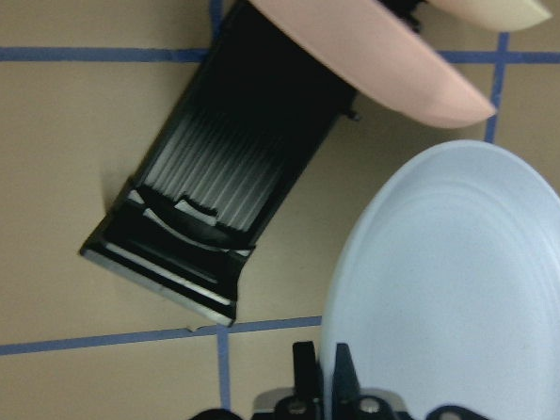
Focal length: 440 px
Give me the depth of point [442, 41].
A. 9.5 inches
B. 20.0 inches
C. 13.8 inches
C
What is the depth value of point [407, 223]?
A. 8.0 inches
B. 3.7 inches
A
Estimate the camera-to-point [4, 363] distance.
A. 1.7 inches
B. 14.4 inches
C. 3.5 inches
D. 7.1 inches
B
